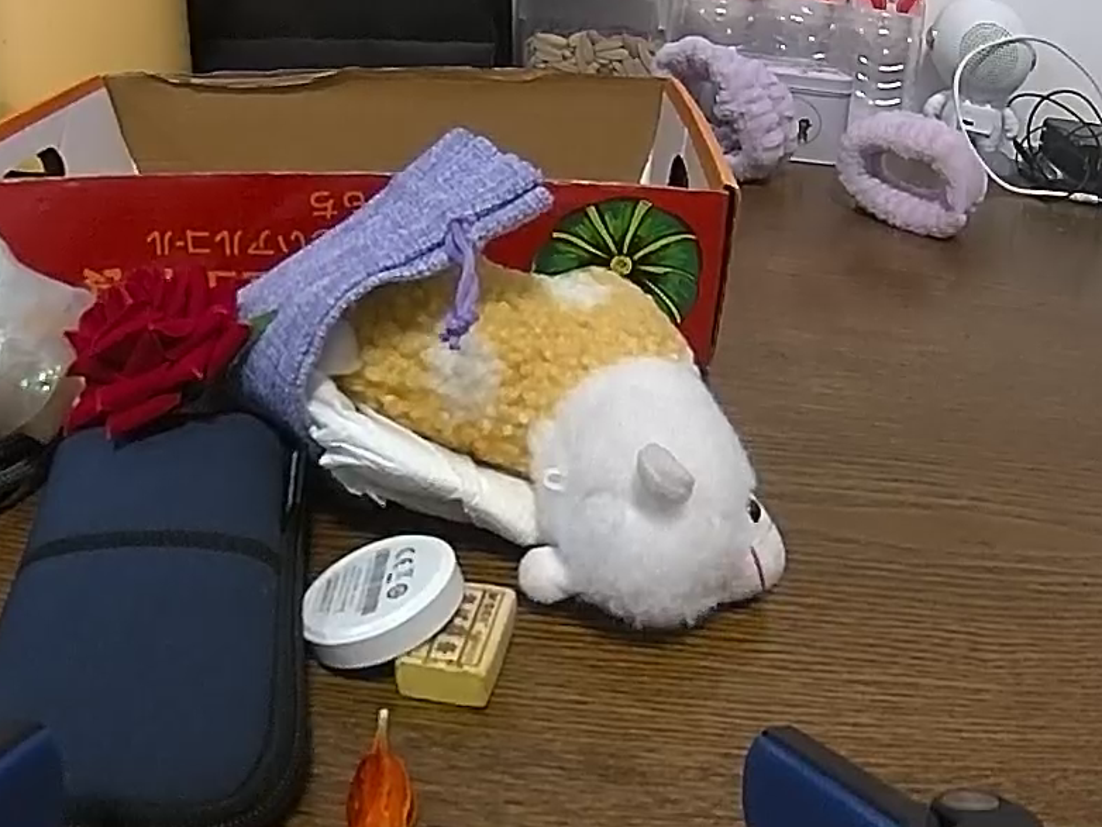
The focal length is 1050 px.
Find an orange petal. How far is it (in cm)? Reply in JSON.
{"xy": [381, 802], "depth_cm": 19.6}
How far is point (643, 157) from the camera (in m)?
0.544
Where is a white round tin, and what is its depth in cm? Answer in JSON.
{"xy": [385, 598], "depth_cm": 23.6}
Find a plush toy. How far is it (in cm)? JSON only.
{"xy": [603, 443], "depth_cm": 24.6}
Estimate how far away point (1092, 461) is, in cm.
32.0
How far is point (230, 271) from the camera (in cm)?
37.2
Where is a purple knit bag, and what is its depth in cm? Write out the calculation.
Pixel: (392, 252)
Endpoints: (246, 395), (539, 172)
Span in the image = √((539 − 246)² + (395 − 172)²) = 368 px
Real span ≈ 9.5 cm
Depth = focal length × real span / span in the image = 1050 × 9.5 / 368 = 27.1 cm
